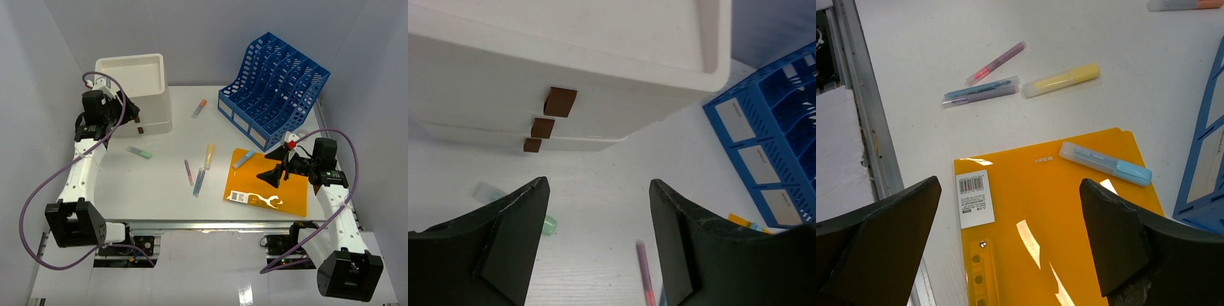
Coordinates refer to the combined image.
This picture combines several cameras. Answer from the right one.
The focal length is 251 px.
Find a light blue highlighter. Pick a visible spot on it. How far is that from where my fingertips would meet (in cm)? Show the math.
Where the fingertips would meet: pixel (1009, 184), depth ≈ 14.9 cm
Light blue highlighter: pixel (1106, 164), depth ≈ 31.4 cm
Ahead = object depth − fingertip depth = 31.4 − 14.9 = 16.5 cm
Right of the fingertips ≈ 11.5 cm
Down from the fingertips ≈ -0.7 cm
Straight-line distance = √(ahead² + right² + down²) = √(16.5² + 11.5² + (-0.7)²) = 20.1 cm
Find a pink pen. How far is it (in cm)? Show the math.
Location: (996, 62)
Edge pixels: (966, 85), (1024, 43)
Size in pixels = √((1024 − 966)² + (85 − 43)²) = 72 px
Real size ≈ 12.4 cm
Depth = focal length × real size / size in pixels = 251 × 12.4 / 72 = 43.2 cm
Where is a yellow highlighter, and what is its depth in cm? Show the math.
Location: (1061, 80)
Edge pixels: (1022, 92), (1100, 69)
Size in pixels = √((1100 − 1022)² + (92 − 69)²) = 81 px
Real size ≈ 12.1 cm
Depth = focal length × real size / size in pixels = 251 × 12.1 / 81 = 37.5 cm
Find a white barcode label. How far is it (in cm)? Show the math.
Location: (974, 199)
Edge pixels: (970, 173), (978, 225)
Size in pixels = √((978 − 970)² + (225 − 173)²) = 53 px
Real size ≈ 6.9 cm
Depth = focal length × real size / size in pixels = 251 × 6.9 / 53 = 32.7 cm
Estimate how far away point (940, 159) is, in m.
0.36
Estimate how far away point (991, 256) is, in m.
0.29
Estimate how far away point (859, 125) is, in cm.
39.4
